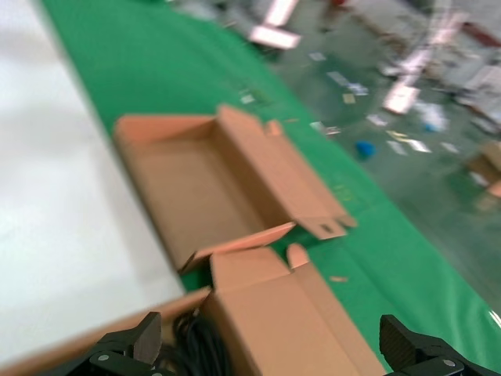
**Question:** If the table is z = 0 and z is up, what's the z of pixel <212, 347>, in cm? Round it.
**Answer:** Approx. 3 centimetres

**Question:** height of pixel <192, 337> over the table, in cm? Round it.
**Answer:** Approx. 2 centimetres

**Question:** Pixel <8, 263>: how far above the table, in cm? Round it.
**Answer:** Approx. 0 centimetres

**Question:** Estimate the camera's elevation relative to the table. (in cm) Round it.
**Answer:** Approx. 33 centimetres

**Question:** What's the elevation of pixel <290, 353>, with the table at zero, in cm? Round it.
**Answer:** Approx. 3 centimetres

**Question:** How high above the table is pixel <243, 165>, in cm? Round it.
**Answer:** Approx. 3 centimetres

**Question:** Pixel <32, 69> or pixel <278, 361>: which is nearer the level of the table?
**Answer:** Pixel <32, 69>

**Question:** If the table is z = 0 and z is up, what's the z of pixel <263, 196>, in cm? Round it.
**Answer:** Approx. 3 centimetres

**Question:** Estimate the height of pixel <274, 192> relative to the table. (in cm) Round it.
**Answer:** Approx. 5 centimetres

